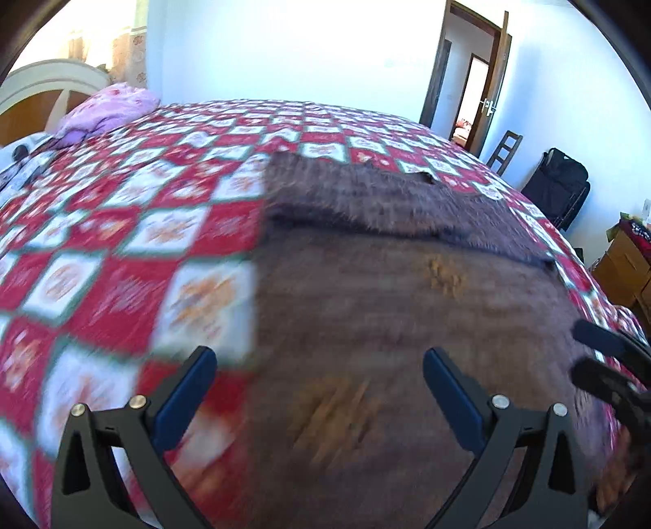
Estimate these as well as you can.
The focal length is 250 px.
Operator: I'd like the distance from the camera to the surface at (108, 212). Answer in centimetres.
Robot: 22.0 cm
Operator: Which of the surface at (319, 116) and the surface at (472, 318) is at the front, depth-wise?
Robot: the surface at (472, 318)
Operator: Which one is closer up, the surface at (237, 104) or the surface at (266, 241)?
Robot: the surface at (266, 241)
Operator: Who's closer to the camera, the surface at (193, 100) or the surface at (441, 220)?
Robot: the surface at (441, 220)
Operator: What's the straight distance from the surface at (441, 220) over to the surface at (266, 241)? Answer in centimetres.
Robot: 20.7 cm
